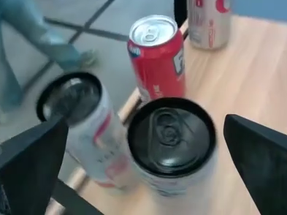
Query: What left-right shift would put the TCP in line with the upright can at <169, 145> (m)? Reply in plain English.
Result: It's 0.017 m to the right.
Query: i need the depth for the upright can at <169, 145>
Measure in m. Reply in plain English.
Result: That's 0.139 m.
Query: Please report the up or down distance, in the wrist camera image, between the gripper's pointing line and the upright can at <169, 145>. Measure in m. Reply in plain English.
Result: Offset is 0.025 m down.
